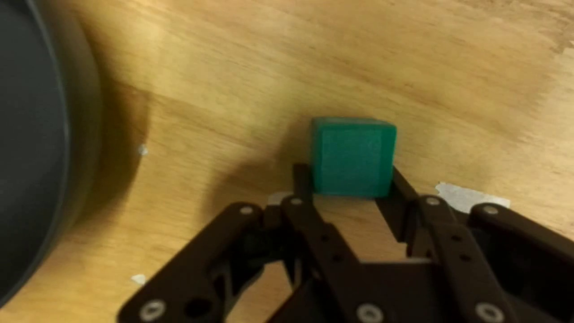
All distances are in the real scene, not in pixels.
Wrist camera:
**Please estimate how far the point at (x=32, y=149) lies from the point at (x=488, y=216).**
202 millimetres

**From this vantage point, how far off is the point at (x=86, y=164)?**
110 millimetres

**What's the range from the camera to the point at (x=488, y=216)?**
116 millimetres

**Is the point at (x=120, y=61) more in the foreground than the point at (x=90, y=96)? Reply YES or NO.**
NO

